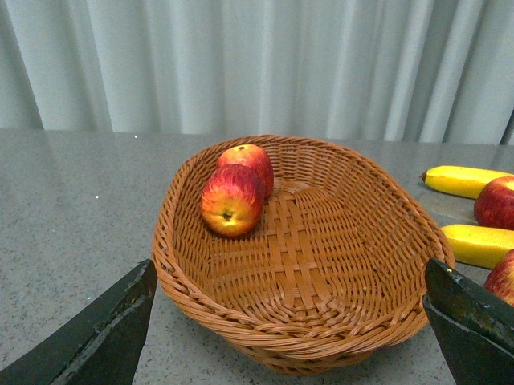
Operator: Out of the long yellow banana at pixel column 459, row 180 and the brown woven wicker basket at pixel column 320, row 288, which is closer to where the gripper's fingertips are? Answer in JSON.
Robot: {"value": "brown woven wicker basket"}
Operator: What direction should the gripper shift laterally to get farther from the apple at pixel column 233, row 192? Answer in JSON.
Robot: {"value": "right"}
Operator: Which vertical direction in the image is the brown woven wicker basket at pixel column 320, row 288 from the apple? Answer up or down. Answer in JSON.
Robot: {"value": "down"}
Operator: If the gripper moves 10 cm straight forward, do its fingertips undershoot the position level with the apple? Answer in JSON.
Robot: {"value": true}
